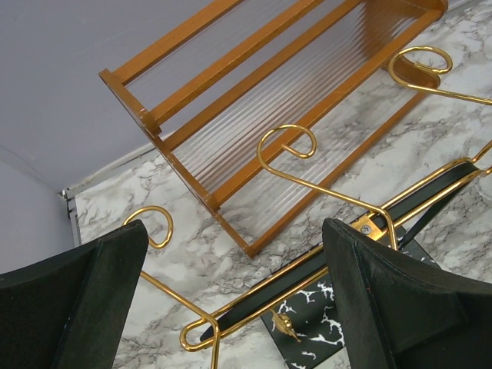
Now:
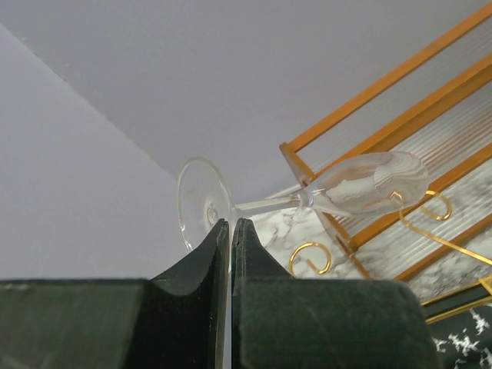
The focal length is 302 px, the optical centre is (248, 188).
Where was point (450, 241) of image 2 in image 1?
[317, 185]
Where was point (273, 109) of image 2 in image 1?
[102, 34]
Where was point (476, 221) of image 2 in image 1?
[337, 164]
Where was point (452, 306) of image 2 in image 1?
[322, 263]
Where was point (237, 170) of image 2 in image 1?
[68, 123]
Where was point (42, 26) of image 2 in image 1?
out of view
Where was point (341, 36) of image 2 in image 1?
out of view
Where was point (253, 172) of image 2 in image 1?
[92, 126]
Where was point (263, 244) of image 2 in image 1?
[116, 216]
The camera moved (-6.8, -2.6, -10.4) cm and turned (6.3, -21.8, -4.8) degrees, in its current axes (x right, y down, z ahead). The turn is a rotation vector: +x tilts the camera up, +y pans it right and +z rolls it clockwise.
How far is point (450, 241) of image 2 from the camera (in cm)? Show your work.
Same point in image 1: (317, 185)
Lens distortion: small
Without the rotation = (317, 185) rotated by (-6.3, 21.8, 4.8) degrees = (456, 234)
Shift in y = 234 - 241 = -7 px, too small to triangulate
Estimated depth ≈ 55.0 cm
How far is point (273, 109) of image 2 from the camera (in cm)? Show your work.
Same point in image 1: (102, 34)
Lens distortion: small
Without the rotation = (102, 34) rotated by (-6.3, 21.8, 4.8) degrees = (240, 80)
Shift in x = 240 - 273 = -33 px
Pixels from centre = 240 - 248 = -8 px
Depth = (focal length · move right - pixels from centre · move ahead) / shift = (302 · (-6.8) - (-8) · (-10.4)) / (-33) = (-2053.6 - 83.2) / (-33) = -2136.8 / (-33) = 64.8 cm
